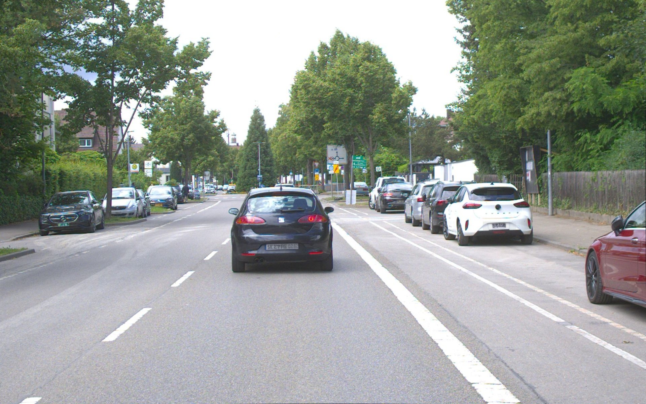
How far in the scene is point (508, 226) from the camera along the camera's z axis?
2633cm

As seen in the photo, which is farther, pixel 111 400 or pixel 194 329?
pixel 194 329

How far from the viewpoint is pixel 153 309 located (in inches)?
561

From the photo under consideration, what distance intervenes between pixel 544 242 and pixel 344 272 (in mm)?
9506

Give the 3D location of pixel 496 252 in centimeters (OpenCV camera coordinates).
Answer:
(376, 116, 2471)

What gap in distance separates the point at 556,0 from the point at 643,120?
42.5 ft

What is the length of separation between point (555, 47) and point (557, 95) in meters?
2.68

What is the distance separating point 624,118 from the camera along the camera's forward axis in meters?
35.8

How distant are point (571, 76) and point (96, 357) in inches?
1055

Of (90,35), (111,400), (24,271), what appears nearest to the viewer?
(111,400)

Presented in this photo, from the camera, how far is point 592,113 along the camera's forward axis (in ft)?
113

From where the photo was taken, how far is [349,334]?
11731 mm

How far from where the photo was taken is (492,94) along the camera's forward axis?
43.1 m

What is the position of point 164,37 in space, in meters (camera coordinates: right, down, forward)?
(-6.55, -6.69, 48.40)

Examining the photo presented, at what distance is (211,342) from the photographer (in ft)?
37.0

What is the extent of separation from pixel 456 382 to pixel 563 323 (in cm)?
406

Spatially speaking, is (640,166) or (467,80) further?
(467,80)

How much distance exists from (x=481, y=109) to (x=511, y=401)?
4100 cm

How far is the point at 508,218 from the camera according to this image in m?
26.4

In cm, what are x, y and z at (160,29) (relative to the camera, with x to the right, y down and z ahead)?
(-691, -722, 4966)

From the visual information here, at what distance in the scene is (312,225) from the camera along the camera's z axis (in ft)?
61.3

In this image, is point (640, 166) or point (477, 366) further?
point (640, 166)

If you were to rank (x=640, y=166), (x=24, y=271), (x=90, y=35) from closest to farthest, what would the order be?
(x=24, y=271), (x=640, y=166), (x=90, y=35)
